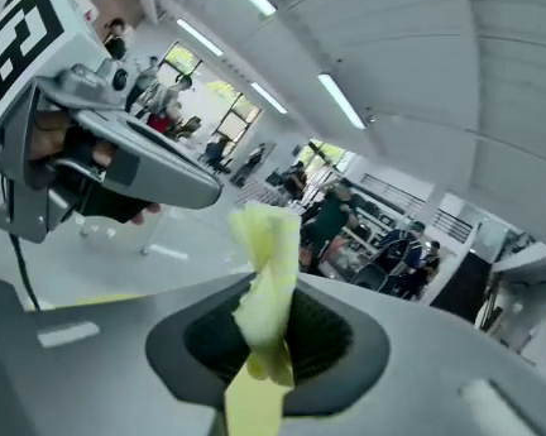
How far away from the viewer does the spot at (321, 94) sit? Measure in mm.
3019 mm.
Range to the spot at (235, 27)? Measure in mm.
2293 mm.
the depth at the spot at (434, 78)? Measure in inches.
48.4 in.
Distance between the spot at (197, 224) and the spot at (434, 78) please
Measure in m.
3.222 m.
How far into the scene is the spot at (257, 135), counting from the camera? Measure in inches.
193.9 in.
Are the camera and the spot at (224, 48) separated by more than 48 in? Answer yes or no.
Yes.
